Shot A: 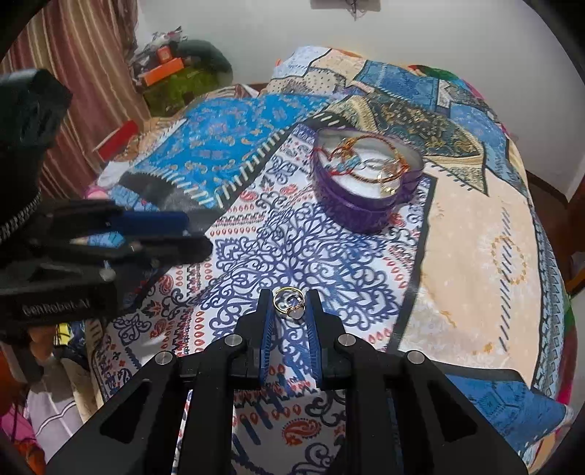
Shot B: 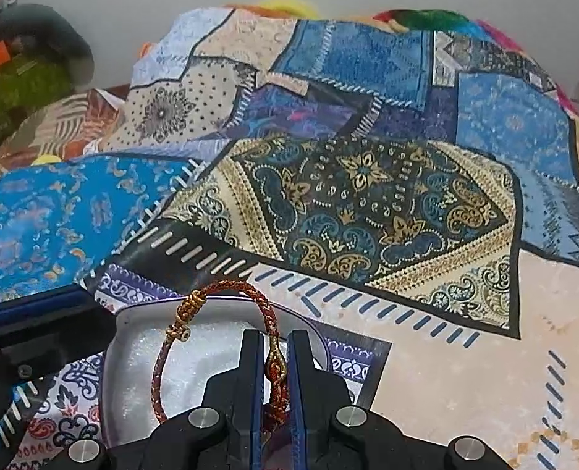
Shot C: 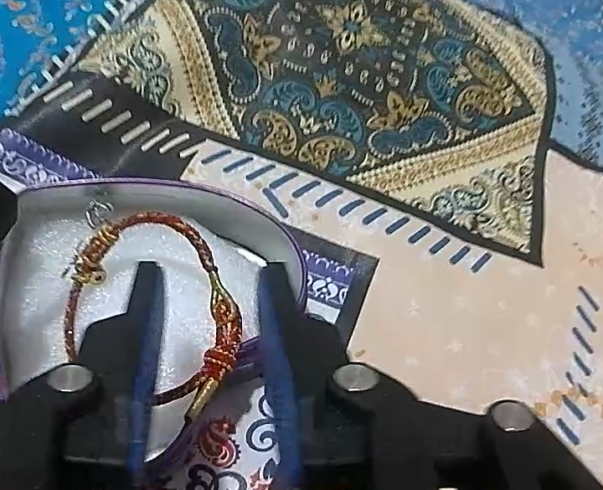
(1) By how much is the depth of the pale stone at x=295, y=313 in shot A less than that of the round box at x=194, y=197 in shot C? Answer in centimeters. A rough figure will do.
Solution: 5 centimetres
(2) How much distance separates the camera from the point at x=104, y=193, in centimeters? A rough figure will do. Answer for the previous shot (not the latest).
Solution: 29 centimetres
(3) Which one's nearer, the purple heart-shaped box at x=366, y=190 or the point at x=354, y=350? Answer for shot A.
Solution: the point at x=354, y=350
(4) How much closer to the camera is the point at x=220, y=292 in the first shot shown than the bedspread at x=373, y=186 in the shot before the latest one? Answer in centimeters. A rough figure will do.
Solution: 11 centimetres
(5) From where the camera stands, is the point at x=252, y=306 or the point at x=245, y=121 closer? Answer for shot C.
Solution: the point at x=252, y=306
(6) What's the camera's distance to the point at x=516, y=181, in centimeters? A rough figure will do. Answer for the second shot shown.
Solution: 26 centimetres
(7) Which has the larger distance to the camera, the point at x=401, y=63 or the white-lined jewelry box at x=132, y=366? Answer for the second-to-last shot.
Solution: the point at x=401, y=63
